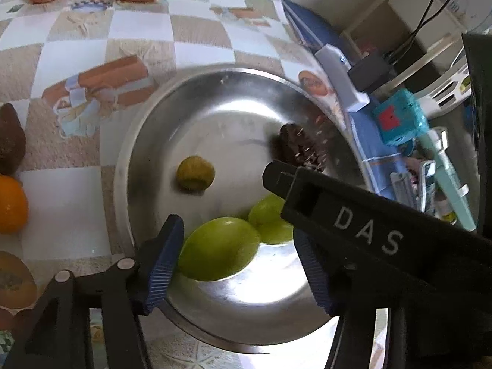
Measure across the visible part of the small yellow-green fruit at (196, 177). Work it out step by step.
Real size ≈ 2.5 cm
Endpoints: (178, 166), (209, 186)
Apparent size = √((209 - 178)² + (186 - 166)²) = 37 px
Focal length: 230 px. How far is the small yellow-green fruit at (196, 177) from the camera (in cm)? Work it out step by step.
Depth = focal length × real size / apparent size = 230 × 2.5 / 37 = 15.5 cm
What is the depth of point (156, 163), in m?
0.150
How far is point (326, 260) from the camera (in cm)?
7.2
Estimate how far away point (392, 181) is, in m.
0.310
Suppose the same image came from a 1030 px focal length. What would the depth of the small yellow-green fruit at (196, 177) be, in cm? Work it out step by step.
Depth = focal length × real size / apparent size = 1030 × 2.5 / 37 = 69.6 cm
